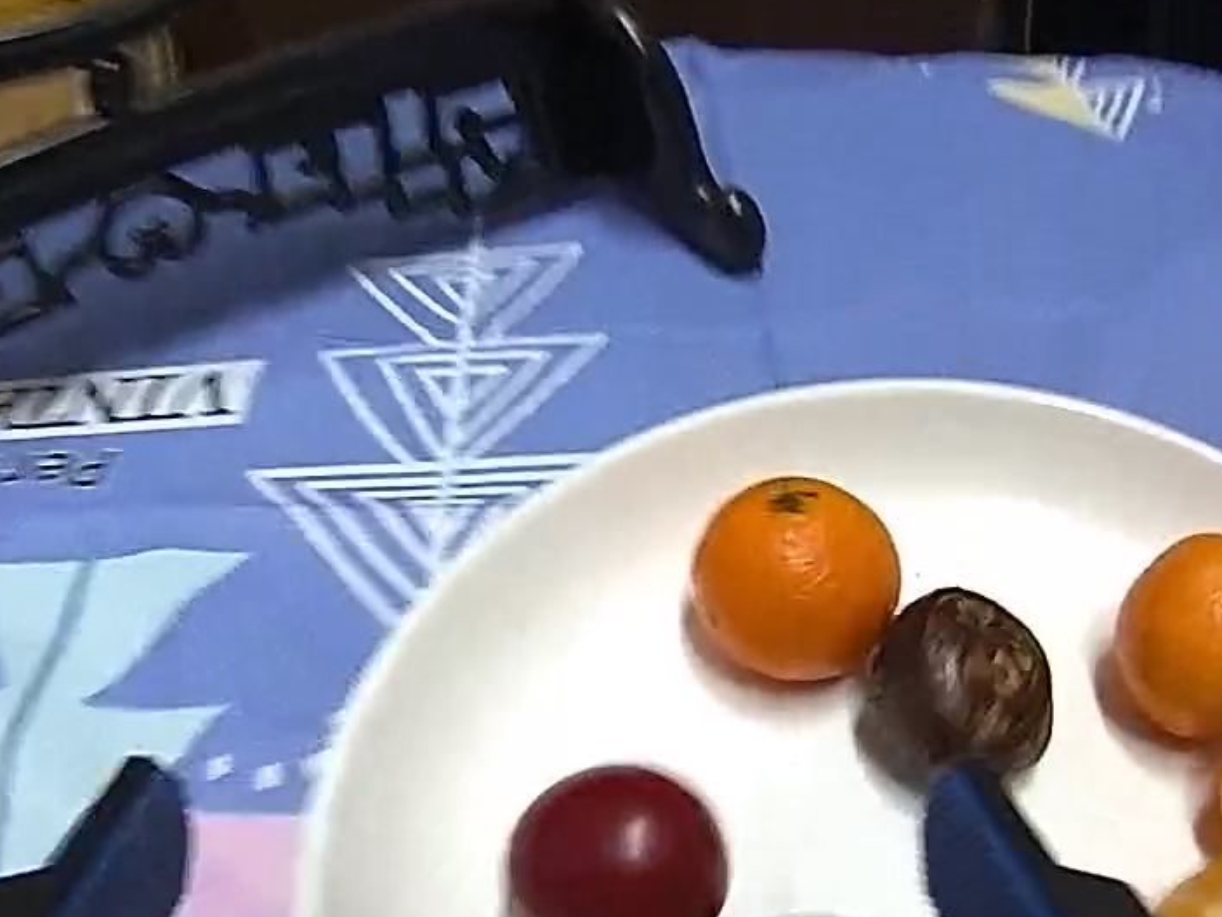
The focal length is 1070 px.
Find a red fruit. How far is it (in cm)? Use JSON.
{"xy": [618, 862], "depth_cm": 16.5}
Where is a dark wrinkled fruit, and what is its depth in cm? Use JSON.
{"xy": [962, 683], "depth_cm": 19.7}
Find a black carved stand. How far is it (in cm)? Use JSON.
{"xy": [153, 184], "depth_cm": 31.9}
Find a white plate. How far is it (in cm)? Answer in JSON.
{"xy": [1018, 462], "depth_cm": 25.0}
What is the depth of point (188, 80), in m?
0.312
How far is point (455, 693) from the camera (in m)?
0.211
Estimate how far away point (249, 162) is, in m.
0.336
